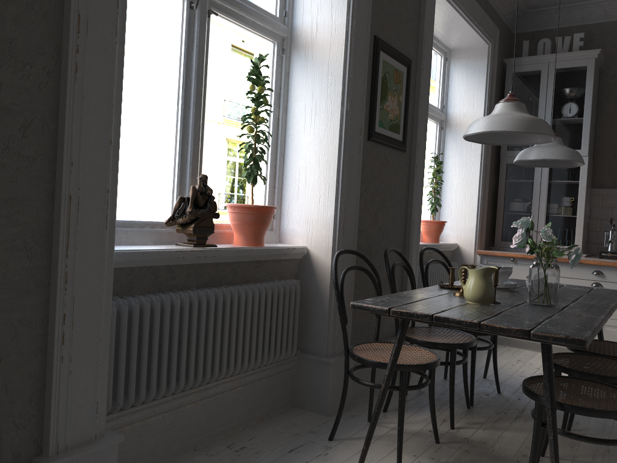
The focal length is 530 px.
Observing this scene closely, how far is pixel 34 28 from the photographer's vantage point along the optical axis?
1.50 metres

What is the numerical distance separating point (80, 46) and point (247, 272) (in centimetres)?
135

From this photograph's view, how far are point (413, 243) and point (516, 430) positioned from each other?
1387 mm

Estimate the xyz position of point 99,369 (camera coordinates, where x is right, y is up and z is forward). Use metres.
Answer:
(-0.74, -0.44, 1.71)

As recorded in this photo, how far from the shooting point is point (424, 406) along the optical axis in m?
3.14

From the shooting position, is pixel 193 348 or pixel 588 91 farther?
pixel 588 91

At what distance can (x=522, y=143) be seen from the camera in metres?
2.43

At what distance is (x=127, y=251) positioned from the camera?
1.99 m

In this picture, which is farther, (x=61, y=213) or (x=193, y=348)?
(x=193, y=348)

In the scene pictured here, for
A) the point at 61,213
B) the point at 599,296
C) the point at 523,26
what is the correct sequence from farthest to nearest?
the point at 523,26
the point at 599,296
the point at 61,213

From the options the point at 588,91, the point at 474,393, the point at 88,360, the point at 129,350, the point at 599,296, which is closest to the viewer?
the point at 88,360

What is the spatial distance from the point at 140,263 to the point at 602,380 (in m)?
2.04

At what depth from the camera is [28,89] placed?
1495 millimetres

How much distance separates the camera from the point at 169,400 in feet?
7.33

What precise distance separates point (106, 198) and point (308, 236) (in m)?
1.42

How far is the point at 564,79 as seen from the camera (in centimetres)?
503

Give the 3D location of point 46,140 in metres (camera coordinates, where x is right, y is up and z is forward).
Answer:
(-0.83, 0.26, 1.55)

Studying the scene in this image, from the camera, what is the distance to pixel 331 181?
290cm

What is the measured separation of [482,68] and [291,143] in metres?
2.74

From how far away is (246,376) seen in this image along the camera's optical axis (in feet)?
8.64

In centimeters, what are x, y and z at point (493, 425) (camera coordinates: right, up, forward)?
(88, -105, 290)

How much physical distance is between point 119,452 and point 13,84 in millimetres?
1399

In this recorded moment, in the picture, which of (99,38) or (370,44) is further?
(370,44)
